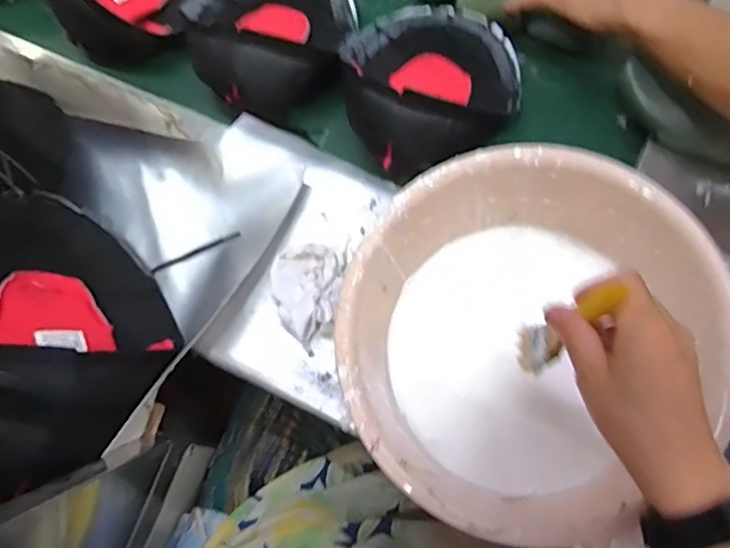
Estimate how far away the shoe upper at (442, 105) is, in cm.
60.4
